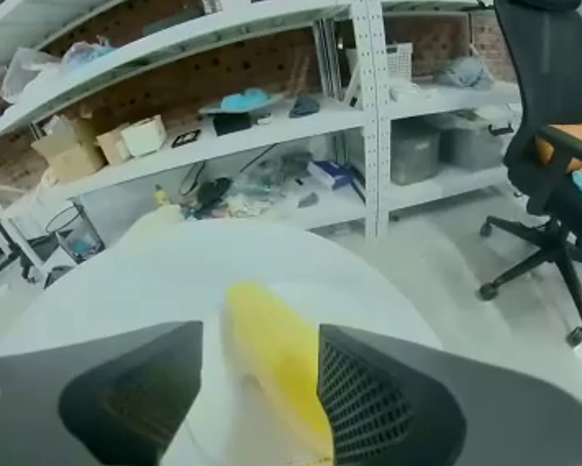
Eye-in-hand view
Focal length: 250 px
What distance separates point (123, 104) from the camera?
Estimated at 114.5 centimeters.

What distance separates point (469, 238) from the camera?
Estimated at 102.7 centimeters.

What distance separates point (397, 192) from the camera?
Estimated at 109.3 centimeters.

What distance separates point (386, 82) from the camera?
Estimated at 74.5 centimeters.

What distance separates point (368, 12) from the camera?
Estimated at 59.5 centimeters.

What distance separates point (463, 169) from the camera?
Estimated at 111.2 centimeters.

